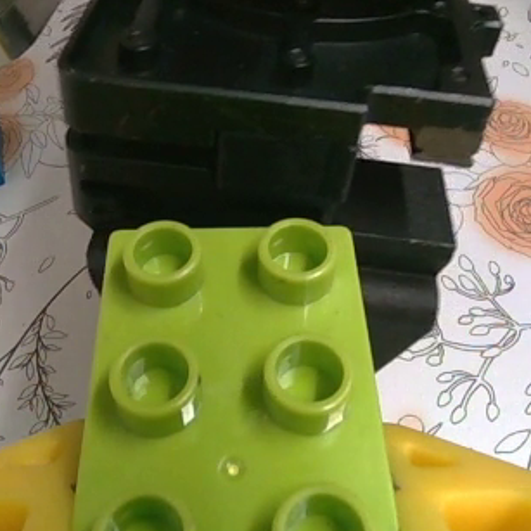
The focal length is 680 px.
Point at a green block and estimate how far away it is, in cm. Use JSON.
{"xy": [237, 486], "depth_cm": 7.0}
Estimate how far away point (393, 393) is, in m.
0.18
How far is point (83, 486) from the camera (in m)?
0.07
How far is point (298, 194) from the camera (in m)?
0.10
